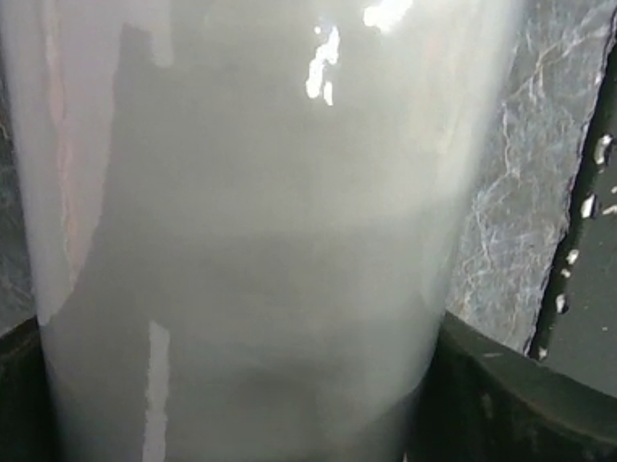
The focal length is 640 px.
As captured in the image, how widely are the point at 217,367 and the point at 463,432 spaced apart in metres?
0.039

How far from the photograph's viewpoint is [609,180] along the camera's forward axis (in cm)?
15.9

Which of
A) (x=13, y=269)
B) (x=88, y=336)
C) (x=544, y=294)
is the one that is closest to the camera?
(x=88, y=336)

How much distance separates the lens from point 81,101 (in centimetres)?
6.8

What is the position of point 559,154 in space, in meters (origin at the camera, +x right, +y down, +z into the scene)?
(0.058, -0.018, 0.154)

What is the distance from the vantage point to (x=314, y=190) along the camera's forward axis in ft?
0.236

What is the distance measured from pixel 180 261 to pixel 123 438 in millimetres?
33

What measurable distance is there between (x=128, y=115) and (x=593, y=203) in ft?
0.427

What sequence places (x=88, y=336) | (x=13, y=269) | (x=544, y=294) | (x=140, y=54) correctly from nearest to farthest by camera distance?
(x=140, y=54) → (x=88, y=336) → (x=13, y=269) → (x=544, y=294)

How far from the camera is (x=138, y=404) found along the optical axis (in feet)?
0.281

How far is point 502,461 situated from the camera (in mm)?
84

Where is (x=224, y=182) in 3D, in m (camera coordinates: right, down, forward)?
(-0.009, -0.005, 0.069)

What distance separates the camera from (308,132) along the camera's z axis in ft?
0.224

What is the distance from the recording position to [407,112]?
0.237 feet

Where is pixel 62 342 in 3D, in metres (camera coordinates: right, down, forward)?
(-0.035, 0.016, 0.088)

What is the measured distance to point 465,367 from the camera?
9.6 centimetres

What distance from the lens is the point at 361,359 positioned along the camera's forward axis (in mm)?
88

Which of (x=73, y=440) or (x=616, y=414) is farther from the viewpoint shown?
(x=73, y=440)

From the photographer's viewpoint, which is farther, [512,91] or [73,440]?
[512,91]

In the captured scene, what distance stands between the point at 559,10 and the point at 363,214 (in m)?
0.087

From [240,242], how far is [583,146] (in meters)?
0.110

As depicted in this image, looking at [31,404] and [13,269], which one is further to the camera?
[13,269]

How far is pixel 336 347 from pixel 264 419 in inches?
0.55
